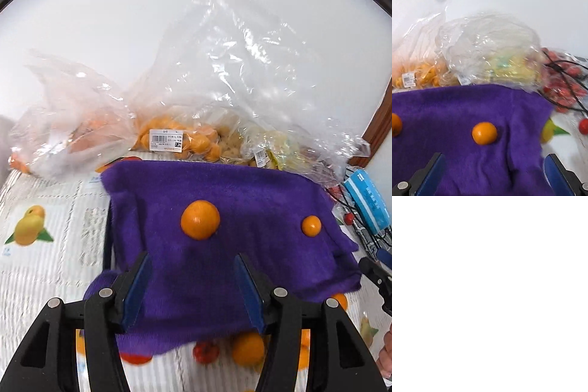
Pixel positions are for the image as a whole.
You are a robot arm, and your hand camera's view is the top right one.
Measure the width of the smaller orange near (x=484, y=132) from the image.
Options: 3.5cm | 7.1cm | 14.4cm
3.5cm

